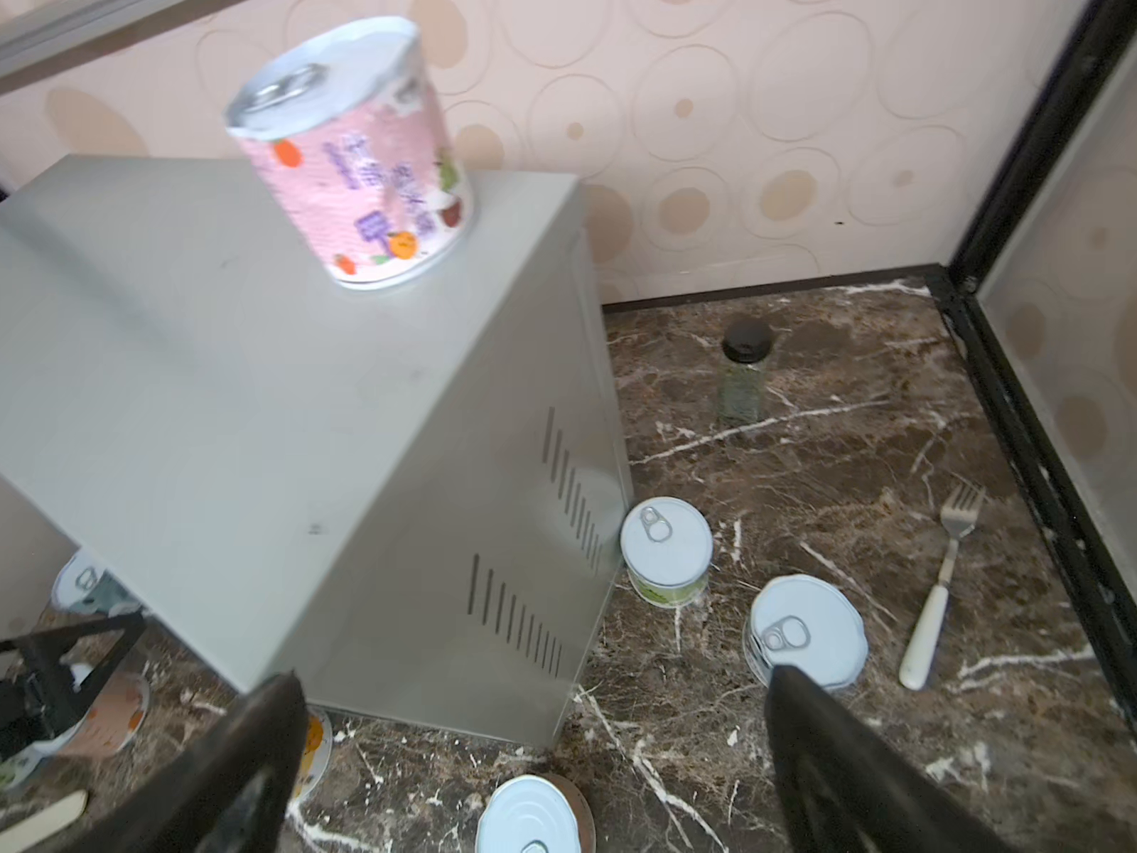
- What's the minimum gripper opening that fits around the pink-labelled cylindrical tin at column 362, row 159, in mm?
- 68mm.
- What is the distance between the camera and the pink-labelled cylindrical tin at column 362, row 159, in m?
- 0.161m.
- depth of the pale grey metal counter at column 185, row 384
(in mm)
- 199mm.
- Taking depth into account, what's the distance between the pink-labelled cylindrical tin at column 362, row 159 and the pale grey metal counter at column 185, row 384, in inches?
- 4.6in.
